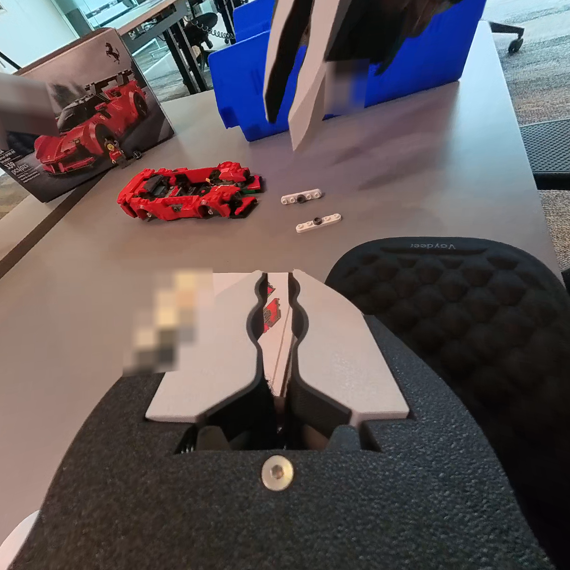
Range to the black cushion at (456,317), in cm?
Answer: 13.8
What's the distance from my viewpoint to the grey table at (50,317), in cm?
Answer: 26.0
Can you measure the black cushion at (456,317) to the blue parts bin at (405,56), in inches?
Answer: 12.0
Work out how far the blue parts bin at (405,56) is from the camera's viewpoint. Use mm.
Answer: 290
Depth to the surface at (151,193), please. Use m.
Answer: 0.313
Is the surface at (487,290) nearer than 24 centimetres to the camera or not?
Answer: yes
